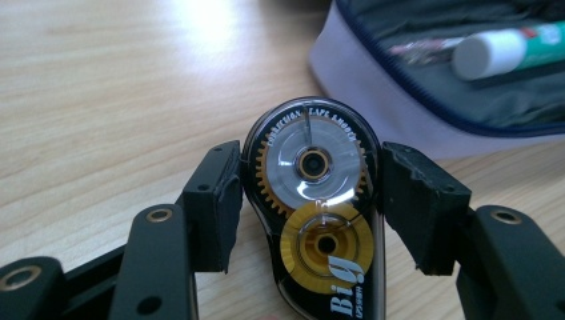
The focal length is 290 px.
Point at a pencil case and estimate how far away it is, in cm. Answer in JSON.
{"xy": [449, 116], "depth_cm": 11.0}
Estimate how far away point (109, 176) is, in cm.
12.6
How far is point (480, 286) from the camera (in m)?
0.063
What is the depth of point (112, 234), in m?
0.114
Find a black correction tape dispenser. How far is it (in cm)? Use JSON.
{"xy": [311, 170], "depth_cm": 9.2}
